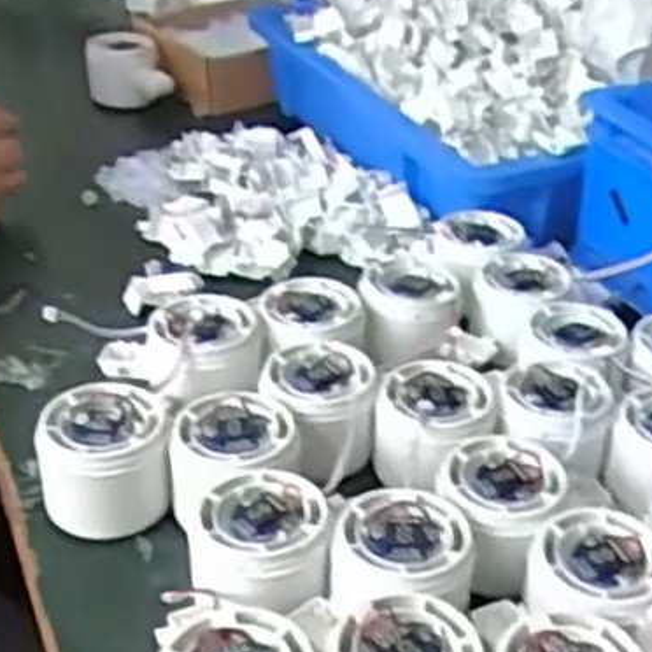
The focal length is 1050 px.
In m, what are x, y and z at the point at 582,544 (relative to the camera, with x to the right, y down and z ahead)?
(0.107, 0.091, 0.428)

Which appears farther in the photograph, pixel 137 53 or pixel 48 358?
pixel 137 53

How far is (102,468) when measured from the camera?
1.546 ft

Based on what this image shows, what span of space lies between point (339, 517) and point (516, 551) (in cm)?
7.7

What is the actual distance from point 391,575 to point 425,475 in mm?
77

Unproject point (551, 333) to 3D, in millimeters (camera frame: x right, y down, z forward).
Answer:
(122, 4, 561)

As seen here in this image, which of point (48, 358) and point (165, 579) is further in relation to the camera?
point (48, 358)

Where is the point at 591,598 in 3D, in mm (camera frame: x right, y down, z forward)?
(104, 107, 403)

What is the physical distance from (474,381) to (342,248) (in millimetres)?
216

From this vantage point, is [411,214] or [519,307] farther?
[411,214]

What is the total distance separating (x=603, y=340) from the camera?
0.550m

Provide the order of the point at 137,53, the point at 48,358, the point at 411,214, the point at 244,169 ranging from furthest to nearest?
1. the point at 137,53
2. the point at 244,169
3. the point at 411,214
4. the point at 48,358

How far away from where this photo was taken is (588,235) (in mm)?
687

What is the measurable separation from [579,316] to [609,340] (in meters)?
0.029

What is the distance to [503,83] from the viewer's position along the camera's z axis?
80.3cm

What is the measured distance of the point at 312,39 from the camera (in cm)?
85.4

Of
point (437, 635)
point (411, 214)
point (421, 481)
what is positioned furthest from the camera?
point (411, 214)

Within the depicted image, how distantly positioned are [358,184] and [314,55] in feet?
0.489

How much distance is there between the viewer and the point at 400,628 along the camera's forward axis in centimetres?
38.6

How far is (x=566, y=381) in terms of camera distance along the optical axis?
51.6 cm

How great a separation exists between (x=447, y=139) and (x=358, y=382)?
0.251 metres

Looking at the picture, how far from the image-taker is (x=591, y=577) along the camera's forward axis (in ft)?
1.353

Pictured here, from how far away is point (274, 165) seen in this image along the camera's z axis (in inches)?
32.18
